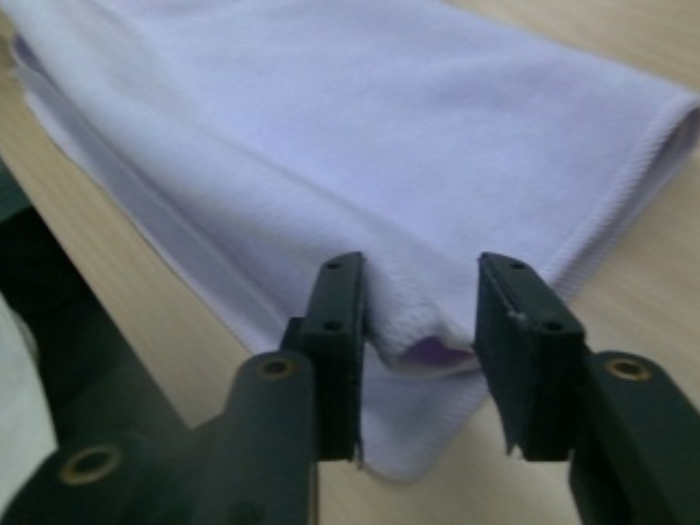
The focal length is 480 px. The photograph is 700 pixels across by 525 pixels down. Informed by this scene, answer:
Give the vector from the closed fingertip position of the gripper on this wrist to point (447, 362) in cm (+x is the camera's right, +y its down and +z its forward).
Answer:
(1.0, 2.0, 1.5)

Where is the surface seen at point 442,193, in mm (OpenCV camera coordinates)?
(35, -26, 178)

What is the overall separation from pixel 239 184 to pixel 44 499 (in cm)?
11.9

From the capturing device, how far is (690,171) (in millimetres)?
178

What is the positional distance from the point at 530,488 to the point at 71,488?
0.119 metres

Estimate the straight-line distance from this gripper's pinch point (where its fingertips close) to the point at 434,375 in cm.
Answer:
4.2

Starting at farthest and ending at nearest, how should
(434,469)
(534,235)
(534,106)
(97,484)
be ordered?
(534,106) > (534,235) > (434,469) > (97,484)

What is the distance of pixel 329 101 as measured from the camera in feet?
0.717

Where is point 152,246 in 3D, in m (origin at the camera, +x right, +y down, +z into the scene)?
(-0.086, -0.007, 0.213)

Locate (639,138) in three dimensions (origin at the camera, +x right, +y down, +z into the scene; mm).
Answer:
(102, -43, 160)

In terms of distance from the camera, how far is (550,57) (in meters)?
0.193

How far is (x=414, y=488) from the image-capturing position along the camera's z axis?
137 mm

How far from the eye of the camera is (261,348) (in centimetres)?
17.1

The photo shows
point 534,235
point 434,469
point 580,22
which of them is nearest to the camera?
point 434,469

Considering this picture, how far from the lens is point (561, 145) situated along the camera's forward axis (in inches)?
6.92

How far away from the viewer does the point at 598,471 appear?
0.063 m

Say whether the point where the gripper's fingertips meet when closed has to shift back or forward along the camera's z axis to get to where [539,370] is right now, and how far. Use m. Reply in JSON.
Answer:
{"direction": "back", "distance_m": 0.040}

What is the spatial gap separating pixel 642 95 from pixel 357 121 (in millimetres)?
111

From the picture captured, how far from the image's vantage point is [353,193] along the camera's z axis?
0.188 metres

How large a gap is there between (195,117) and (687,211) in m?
0.216

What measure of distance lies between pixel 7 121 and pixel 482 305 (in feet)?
1.058

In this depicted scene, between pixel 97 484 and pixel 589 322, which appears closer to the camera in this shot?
pixel 97 484

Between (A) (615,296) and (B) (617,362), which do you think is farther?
(A) (615,296)

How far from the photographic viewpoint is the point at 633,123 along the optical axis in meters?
0.163

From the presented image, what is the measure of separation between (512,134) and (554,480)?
0.411 feet

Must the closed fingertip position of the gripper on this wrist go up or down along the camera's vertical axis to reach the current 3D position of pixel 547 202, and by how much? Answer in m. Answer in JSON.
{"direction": "up", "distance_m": 0.028}
